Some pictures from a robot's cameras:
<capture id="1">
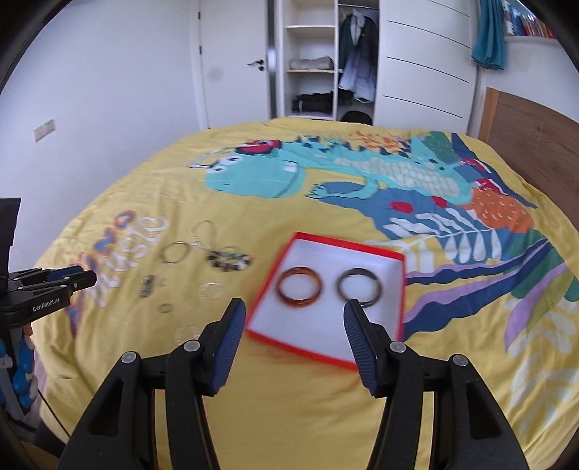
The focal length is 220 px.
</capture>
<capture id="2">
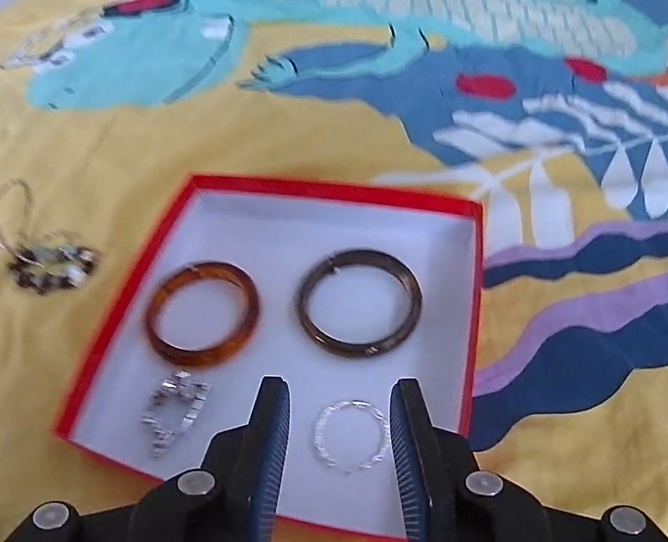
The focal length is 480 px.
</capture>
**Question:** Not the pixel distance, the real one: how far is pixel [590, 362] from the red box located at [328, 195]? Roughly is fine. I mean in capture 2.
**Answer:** That's roughly 198 millimetres.

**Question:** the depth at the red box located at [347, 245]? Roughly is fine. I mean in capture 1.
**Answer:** Roughly 386 millimetres.

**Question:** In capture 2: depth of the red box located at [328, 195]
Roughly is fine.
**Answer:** Approximately 317 millimetres.

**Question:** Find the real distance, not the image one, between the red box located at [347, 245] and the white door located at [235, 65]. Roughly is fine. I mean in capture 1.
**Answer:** Roughly 2167 millimetres.

